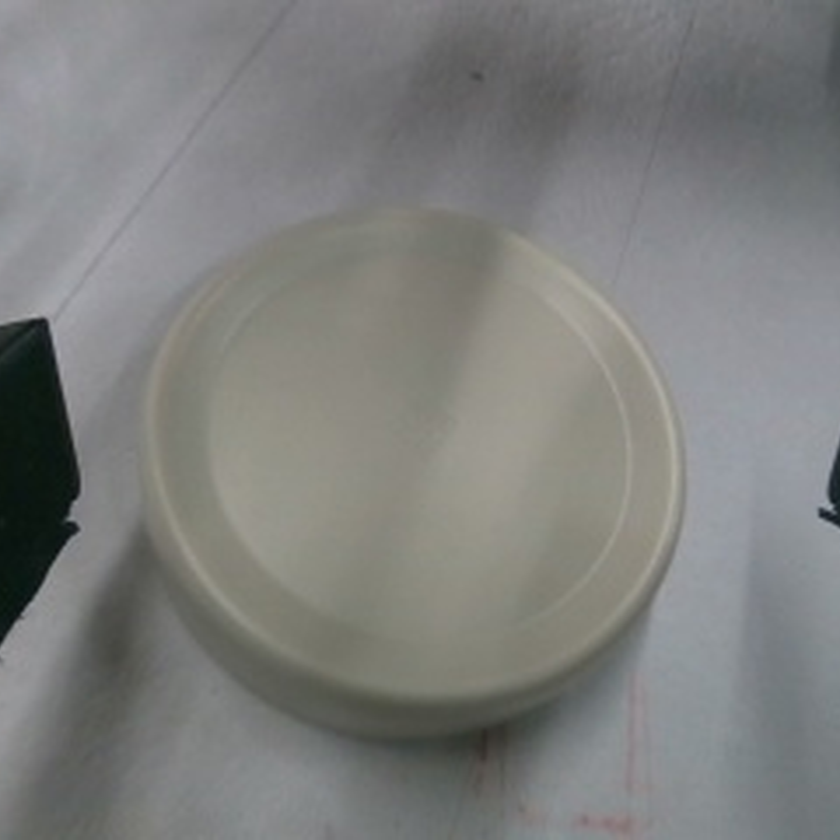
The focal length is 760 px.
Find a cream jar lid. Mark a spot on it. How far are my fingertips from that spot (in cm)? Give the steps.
Where the fingertips would meet: at (439, 387), depth ≈ 10.8 cm
Cream jar lid: at (414, 463), depth ≈ 11.0 cm
Ahead = object depth − fingertip depth = 11.0 − 10.8 = 0.2 cm
Right of the fingertips ≈ -0.4 cm
Down from the fingertips ≈ 1.1 cm
Distance = √(ahead² + right² + down²) = √(0.2² + (-0.4)² + 1.1²) = 1.2 cm
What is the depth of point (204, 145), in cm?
15.7
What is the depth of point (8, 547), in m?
0.07
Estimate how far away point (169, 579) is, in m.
0.10
